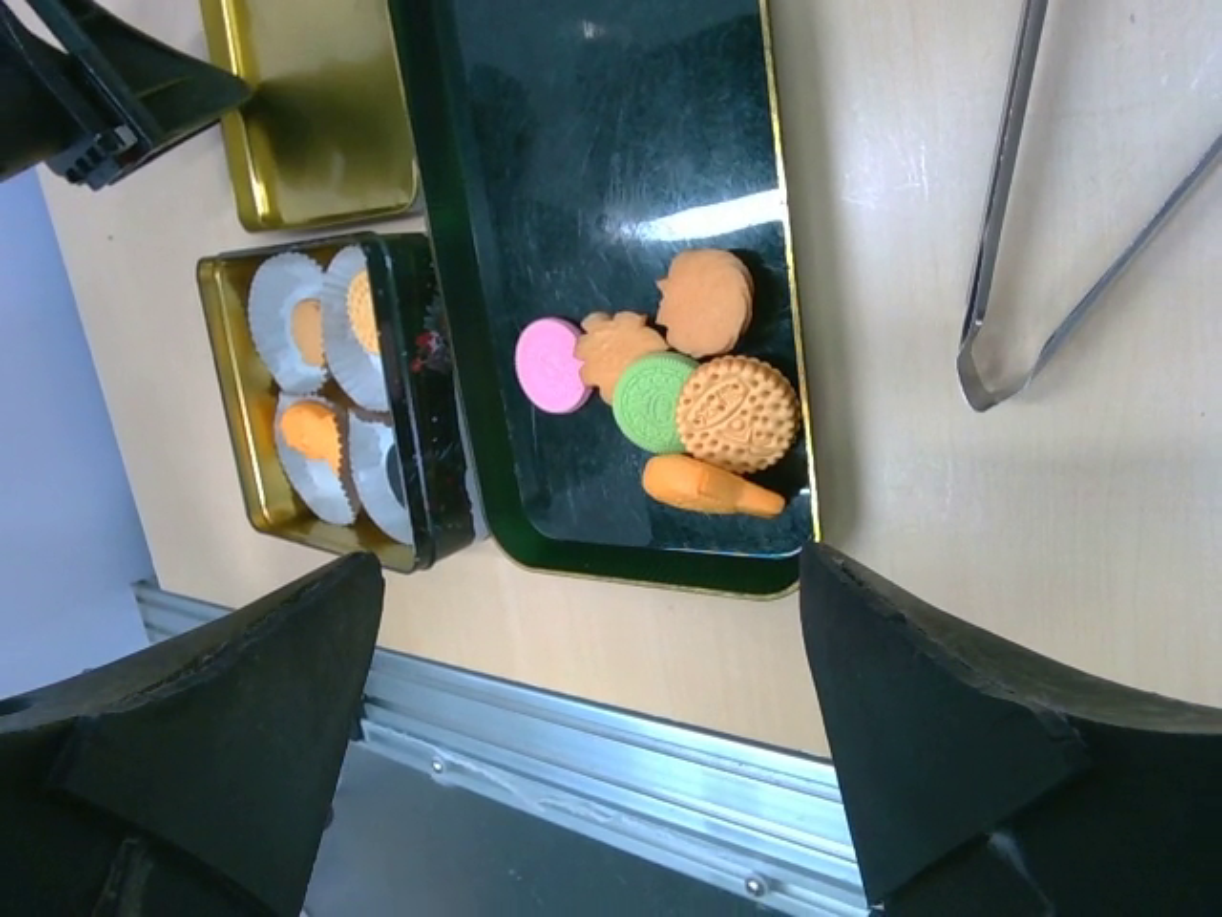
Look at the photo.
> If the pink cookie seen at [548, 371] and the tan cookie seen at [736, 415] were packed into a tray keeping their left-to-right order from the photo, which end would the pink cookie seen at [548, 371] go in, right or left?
Left.
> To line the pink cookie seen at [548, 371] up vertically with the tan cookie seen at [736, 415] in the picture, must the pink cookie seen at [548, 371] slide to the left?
No.
